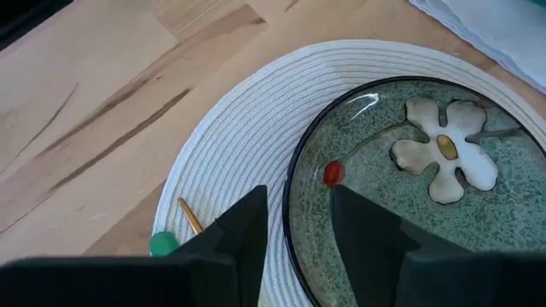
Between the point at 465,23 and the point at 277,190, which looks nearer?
the point at 277,190

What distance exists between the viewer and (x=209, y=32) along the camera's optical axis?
25.2 cm

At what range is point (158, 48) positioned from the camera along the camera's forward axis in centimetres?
24.8

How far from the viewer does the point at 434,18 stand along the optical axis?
0.260m

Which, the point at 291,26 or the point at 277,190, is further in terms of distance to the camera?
the point at 291,26

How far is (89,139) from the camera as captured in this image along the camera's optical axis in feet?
0.758

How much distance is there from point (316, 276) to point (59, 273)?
184 millimetres

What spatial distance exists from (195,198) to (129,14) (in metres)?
0.181

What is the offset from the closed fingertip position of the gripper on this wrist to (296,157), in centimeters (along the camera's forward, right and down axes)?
(9.6, 0.9, -1.6)

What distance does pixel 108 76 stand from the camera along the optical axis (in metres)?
0.242

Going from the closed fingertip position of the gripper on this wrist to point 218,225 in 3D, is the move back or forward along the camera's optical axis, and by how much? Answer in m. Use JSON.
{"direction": "back", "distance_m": 0.038}

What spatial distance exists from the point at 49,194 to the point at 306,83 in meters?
0.231

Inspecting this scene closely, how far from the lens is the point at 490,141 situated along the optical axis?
22.4cm

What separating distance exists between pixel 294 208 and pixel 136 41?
204 millimetres

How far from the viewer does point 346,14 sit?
260 mm

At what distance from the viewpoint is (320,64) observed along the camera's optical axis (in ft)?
0.803

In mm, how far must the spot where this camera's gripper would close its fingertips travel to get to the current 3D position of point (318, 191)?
108

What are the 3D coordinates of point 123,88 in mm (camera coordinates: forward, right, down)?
(240, -128, -57)

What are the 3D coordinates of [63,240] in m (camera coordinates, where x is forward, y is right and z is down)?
(0.216, -0.163, 0.069)

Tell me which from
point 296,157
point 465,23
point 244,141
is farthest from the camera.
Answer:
point 465,23

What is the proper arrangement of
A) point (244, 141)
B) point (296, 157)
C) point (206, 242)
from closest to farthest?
1. point (206, 242)
2. point (296, 157)
3. point (244, 141)

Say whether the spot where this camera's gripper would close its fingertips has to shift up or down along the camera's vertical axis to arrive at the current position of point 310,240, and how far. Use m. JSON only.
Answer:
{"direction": "down", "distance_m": 0.045}

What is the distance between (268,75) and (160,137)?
0.106 metres

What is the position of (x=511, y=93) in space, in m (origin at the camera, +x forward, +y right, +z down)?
(0.246, 0.216, -0.054)

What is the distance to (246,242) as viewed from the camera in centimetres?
6.3

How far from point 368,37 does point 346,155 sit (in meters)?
0.119
